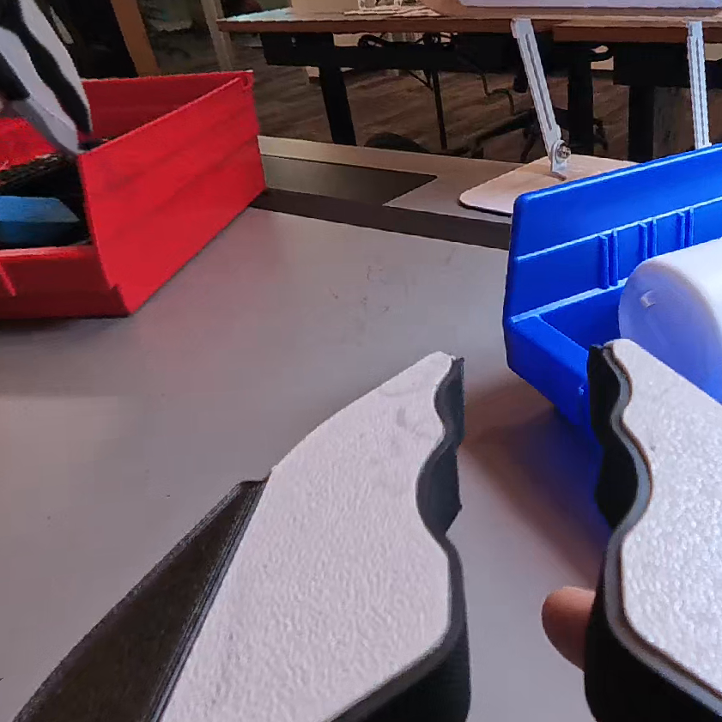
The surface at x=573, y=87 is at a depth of 80.6 in.
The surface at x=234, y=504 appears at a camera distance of 3.8 in.
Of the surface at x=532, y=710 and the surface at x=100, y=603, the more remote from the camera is the surface at x=100, y=603.
